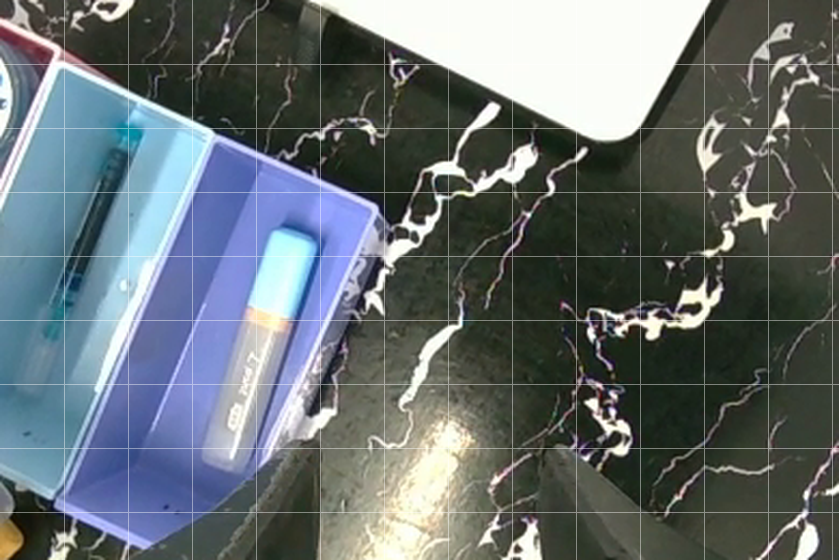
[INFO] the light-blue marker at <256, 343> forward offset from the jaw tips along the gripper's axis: 17.6 cm
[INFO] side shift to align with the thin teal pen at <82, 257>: 17.0 cm to the left
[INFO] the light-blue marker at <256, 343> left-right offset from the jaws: 8.0 cm to the left
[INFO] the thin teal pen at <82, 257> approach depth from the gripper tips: 22.1 cm
